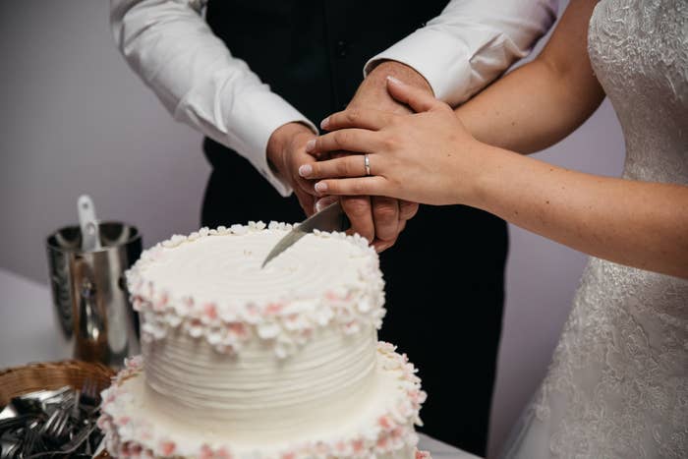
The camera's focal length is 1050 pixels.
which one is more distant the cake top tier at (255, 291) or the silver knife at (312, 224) The silver knife is deeper.
